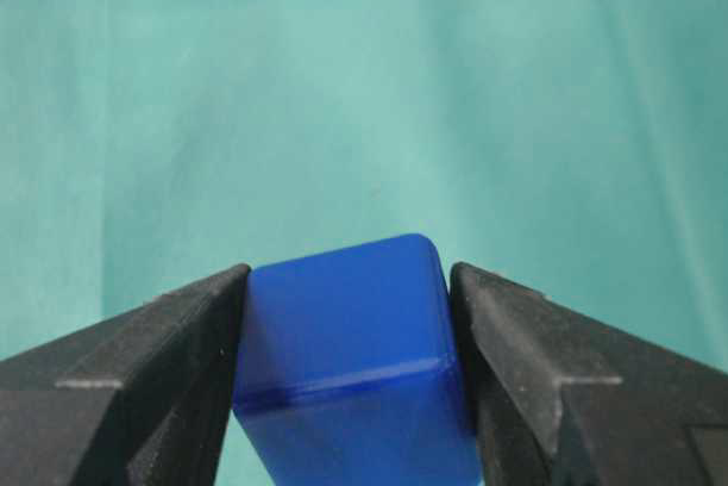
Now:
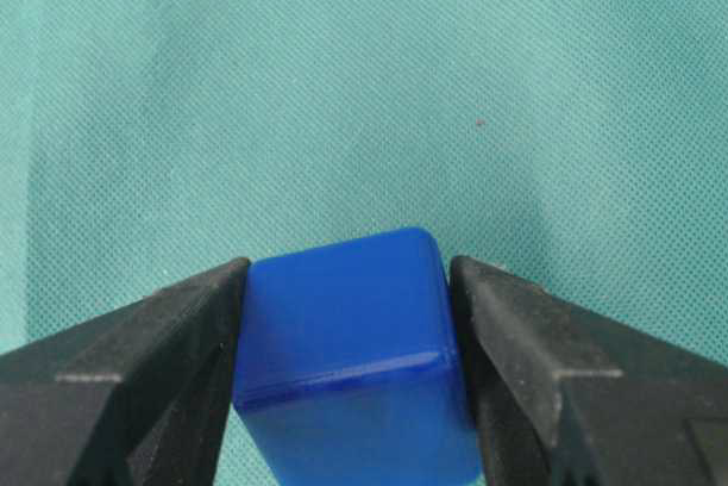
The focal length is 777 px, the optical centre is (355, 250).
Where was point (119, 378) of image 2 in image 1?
on the gripper
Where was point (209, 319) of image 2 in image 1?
on the gripper
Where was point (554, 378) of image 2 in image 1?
on the gripper
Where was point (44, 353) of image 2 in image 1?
on the gripper
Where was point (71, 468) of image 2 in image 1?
on the gripper
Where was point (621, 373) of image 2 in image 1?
on the gripper
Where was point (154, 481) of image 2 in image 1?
on the gripper
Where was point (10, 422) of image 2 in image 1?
on the gripper
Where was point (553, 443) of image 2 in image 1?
on the gripper
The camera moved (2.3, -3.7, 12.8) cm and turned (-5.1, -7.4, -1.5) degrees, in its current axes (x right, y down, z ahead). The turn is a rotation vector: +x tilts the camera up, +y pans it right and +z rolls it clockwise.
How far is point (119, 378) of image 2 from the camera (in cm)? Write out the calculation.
Match in image 1: it moves with the camera, so can't triangulate
Depth by eye ~ 9.0 cm
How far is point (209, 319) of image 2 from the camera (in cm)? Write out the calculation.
Match in image 1: it moves with the camera, so can't triangulate
Depth by eye ~ 12.3 cm
